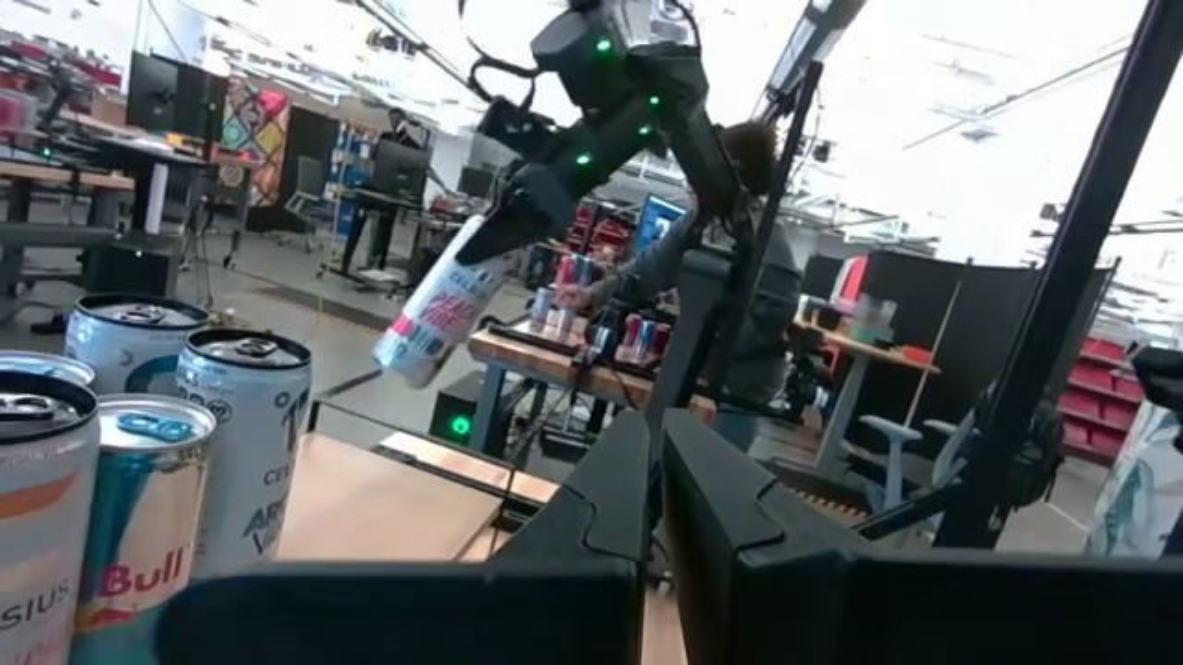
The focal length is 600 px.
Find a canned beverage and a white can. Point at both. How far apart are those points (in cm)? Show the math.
Canned beverage: at (47, 405), depth ≈ 18.6 cm
White can: at (433, 324), depth ≈ 51.7 cm
Offset in the image plane ≈ 4.6 cm
Depth offset = 51.7 − 18.6 = 33.1 cm
Total distance = √(offset in the image plane² + depth offset²) = √(4.6² + 33.1²) = 33.4 cm
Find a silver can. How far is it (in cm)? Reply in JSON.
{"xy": [130, 329], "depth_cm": 27.1}
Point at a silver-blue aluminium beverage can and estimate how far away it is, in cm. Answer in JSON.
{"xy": [158, 427], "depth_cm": 23.3}
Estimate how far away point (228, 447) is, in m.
0.267
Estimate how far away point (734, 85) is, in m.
4.598
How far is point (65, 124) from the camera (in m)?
3.122
